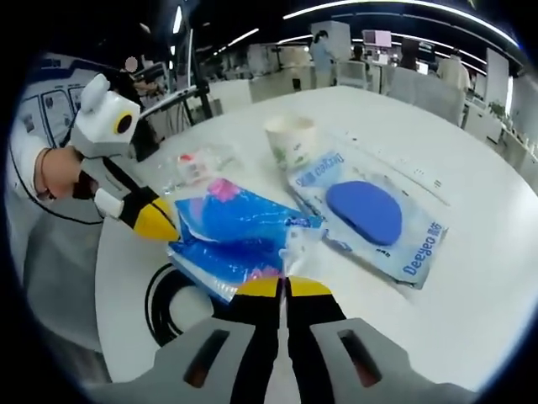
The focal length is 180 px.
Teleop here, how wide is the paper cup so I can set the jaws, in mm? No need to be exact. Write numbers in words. Sixty-six millimetres
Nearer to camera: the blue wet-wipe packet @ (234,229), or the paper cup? The blue wet-wipe packet
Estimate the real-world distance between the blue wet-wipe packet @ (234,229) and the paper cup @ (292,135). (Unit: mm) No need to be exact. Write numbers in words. One hundred forty millimetres
